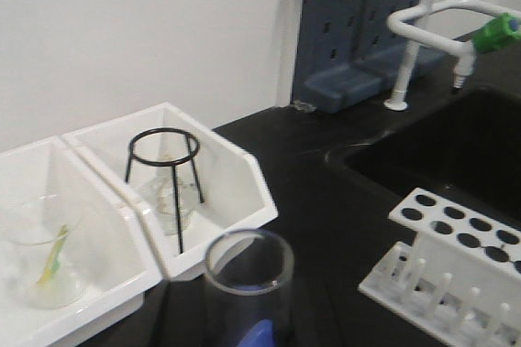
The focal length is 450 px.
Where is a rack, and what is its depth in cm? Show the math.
Pixel: (469, 261)
Edges: (448, 345), (518, 231)
Span in the image = √((518 − 448)² + (345 − 231)²) = 134 px
Actual span ≈ 14.0 cm
Depth = focal length × actual span / span in the image = 450 × 14.0 / 134 = 47.0 cm
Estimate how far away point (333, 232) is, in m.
0.607
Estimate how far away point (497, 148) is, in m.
1.007
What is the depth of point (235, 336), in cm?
10.5
